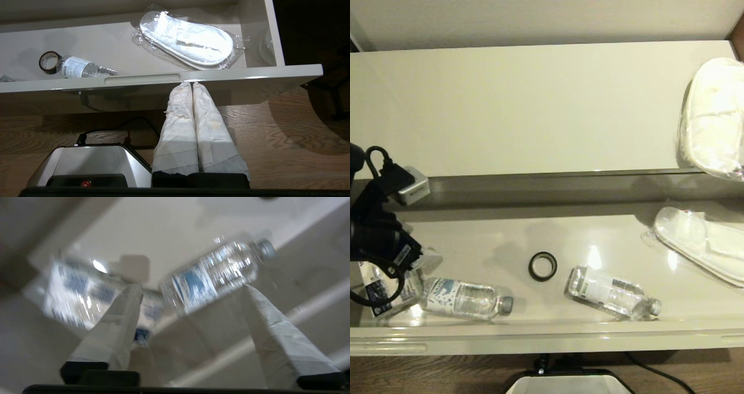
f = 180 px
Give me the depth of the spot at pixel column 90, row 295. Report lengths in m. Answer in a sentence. It's about 0.302 metres away.
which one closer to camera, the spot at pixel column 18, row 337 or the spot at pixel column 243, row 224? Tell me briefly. The spot at pixel column 18, row 337, it seems.
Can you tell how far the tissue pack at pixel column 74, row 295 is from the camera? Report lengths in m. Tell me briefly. 0.299 metres or so.
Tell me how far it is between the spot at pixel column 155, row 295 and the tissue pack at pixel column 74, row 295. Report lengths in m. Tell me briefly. Roughly 0.139 metres.
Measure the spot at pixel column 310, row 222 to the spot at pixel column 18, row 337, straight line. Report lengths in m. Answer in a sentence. It comes to 0.542 metres.
